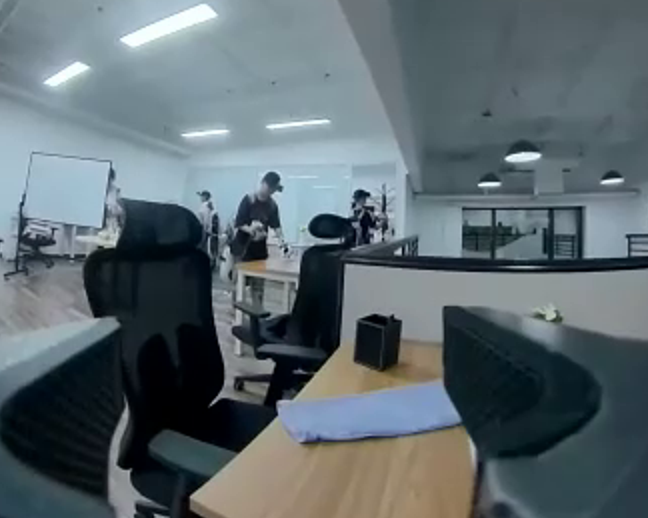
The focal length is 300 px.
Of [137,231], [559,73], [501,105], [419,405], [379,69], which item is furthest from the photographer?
[501,105]

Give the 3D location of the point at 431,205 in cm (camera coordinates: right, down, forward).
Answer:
(263.8, -123.9, 724.9)

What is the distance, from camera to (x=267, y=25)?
2.937m

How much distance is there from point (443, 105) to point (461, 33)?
185.0 centimetres

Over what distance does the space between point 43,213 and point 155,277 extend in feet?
12.723

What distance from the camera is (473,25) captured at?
2.706 metres

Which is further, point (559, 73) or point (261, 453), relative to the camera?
point (559, 73)

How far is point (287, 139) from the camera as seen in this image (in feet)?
17.720

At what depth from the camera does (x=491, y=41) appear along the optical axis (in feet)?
9.694

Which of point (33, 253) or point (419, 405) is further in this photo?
point (33, 253)

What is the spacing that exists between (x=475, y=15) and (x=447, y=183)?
4.543 m

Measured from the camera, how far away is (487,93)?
13.828 ft

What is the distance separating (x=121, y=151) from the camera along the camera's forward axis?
4527mm

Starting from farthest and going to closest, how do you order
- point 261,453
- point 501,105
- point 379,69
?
point 501,105 → point 379,69 → point 261,453

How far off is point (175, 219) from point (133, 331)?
0.392 meters

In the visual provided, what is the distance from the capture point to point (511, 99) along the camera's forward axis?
14.250 ft

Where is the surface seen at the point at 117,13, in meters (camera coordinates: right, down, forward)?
(-2.528, -2.871, 2.333)

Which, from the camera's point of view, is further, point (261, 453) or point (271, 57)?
point (271, 57)

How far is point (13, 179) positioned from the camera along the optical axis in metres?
3.141

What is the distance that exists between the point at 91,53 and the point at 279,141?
11.998 feet

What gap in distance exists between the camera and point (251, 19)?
110.23 inches

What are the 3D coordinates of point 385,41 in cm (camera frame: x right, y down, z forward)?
(38.3, -119.9, 140.6)

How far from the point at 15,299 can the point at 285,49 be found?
15.231 feet
